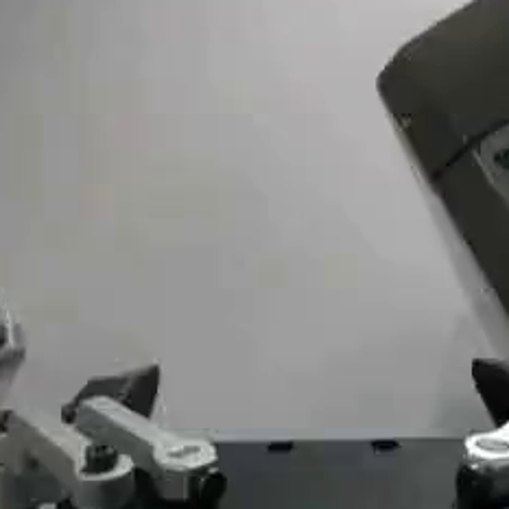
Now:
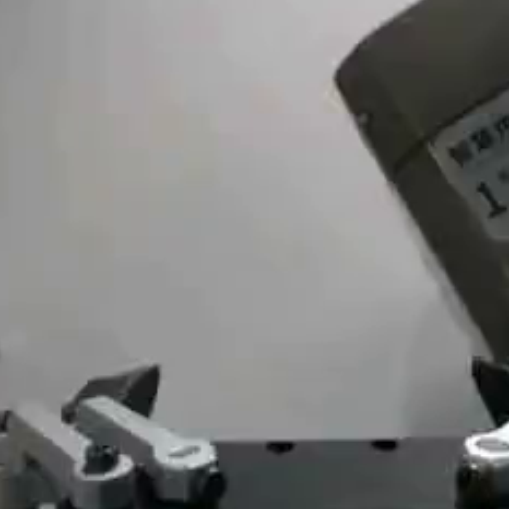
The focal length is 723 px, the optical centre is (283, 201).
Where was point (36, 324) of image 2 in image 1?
[65, 325]
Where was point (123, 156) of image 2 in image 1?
[156, 160]
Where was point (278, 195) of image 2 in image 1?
[310, 203]
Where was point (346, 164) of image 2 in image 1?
[379, 173]
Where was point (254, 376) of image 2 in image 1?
[282, 384]
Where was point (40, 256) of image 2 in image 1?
[71, 258]
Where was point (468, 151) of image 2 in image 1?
out of view
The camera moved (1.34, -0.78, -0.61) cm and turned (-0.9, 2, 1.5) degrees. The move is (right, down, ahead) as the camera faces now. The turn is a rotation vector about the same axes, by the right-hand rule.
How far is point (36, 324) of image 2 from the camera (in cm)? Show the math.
Match in image 1: (65, 325)
Lens distortion: small
Corrected for the turn = (65, 325) rotated by (0.9, -2, -1.5) degrees = (41, 321)
Disparity in x = 41 − 36 = 5 px, too small to triangulate
Depth by eye ≈ 154.3 cm
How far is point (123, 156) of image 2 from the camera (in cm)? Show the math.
Match in image 1: (156, 160)
Lens distortion: small
Corrected for the turn = (156, 160) rotated by (0.9, -2, -1.5) degrees = (128, 152)
Disparity in x = 128 − 123 = 5 px, too small to triangulate
Depth by eye ≈ 163.3 cm
